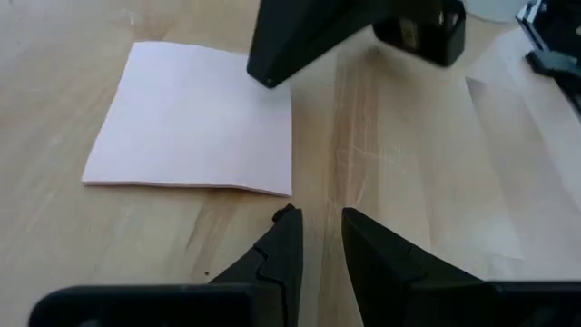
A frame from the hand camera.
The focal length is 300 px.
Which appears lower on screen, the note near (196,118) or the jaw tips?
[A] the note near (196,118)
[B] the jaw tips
[B]
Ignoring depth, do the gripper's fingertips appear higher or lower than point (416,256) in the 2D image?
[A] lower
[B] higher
[B]
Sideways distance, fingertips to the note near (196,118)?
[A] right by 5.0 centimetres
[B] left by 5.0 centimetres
[B]
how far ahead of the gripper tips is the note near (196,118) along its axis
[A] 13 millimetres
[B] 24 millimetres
[B]
